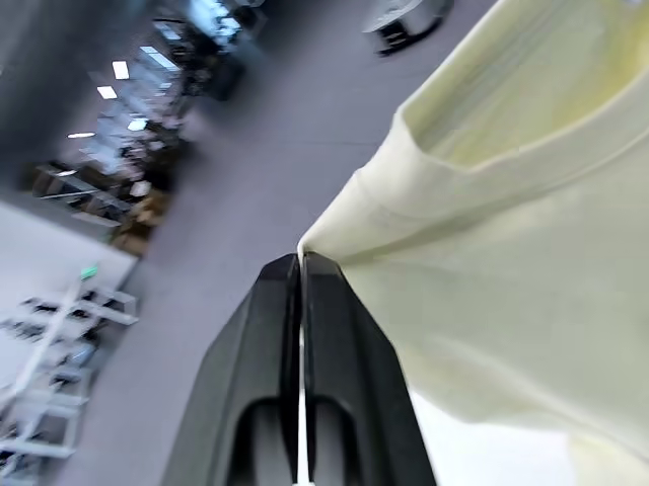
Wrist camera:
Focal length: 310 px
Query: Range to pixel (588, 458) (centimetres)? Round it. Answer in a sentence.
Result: Pixel (588, 458) is at a depth of 18cm.
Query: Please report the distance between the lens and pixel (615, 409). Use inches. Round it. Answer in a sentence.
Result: Seen from the camera, pixel (615, 409) lies at a depth of 6in.
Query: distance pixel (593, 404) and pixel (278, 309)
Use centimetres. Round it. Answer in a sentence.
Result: distance from pixel (593, 404) to pixel (278, 309) is roughly 19cm
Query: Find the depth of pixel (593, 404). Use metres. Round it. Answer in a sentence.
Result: Pixel (593, 404) is at a depth of 0.16m.
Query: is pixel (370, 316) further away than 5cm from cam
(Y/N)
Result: Y
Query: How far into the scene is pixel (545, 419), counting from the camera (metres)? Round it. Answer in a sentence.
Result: The distance from the camera to pixel (545, 419) is 0.18m.
